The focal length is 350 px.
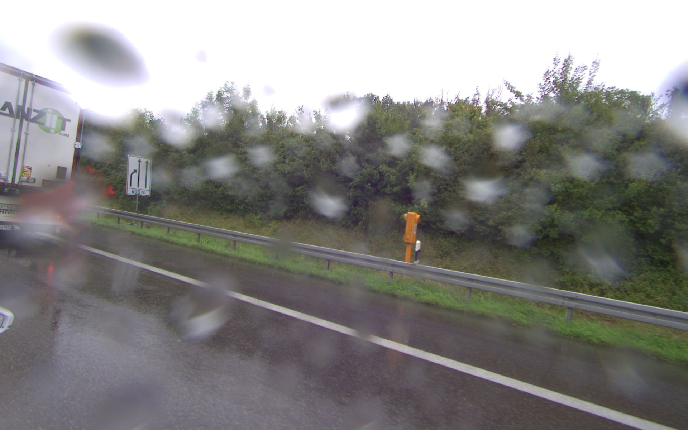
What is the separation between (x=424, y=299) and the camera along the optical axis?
26.9 ft

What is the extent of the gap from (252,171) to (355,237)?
20.9 feet

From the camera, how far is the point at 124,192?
2157 cm

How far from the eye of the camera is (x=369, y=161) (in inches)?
589

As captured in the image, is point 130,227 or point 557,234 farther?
point 130,227

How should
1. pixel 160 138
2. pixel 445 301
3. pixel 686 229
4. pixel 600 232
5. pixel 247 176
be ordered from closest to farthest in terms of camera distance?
1. pixel 445 301
2. pixel 686 229
3. pixel 600 232
4. pixel 247 176
5. pixel 160 138

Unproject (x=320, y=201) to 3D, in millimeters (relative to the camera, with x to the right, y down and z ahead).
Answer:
(-1070, -967, 15080)

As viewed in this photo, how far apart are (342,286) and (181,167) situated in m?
15.8

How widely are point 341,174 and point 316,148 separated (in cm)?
229

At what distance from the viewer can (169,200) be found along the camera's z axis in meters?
22.0

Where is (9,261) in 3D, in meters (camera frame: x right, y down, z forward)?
(-6.20, 0.65, 6.53)

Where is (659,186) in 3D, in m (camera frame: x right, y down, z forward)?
(8.39, -0.99, 9.46)

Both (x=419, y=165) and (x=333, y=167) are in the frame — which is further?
(x=333, y=167)

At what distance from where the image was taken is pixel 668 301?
28.7 ft

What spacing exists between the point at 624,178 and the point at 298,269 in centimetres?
970

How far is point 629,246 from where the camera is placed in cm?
997

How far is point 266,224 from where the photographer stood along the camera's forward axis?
1713 cm

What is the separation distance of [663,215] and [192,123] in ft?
75.9

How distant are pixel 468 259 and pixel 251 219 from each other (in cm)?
1064

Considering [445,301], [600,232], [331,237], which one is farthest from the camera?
[331,237]

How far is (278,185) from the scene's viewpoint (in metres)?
17.5

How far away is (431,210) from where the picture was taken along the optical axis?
12761 millimetres

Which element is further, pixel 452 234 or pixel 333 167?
pixel 333 167
